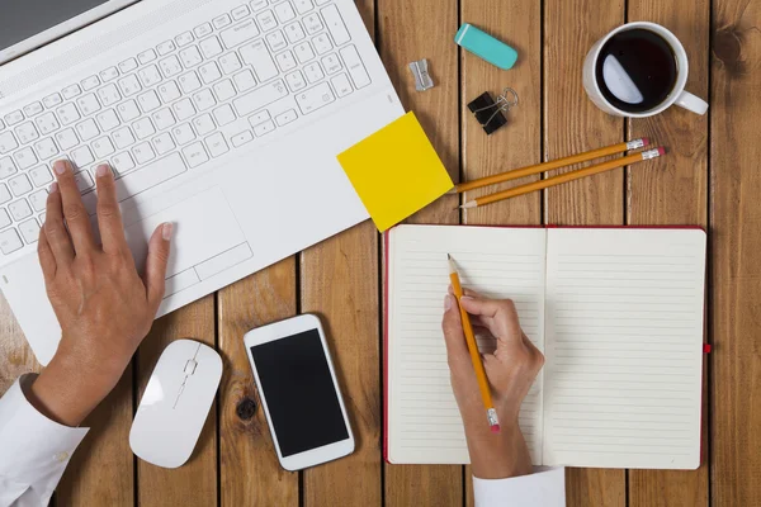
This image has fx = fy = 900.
Comparing the real dimensions of the white computer mouse and the lined notebook page at <624, 346>, the bigger is the lined notebook page.
Comparing the real dimensions of the sharpened pencil at <565, 178> and the smartphone, the bigger is the sharpened pencil.
Relative to the camera, the open notebook sits at a depth of 810 millimeters.
The breadth of the smartphone is about 70 millimeters.
Measured across, the sharpened pencil at <565, 178> comes to 7 millimeters.
The smartphone sits 806 millimeters from the camera.
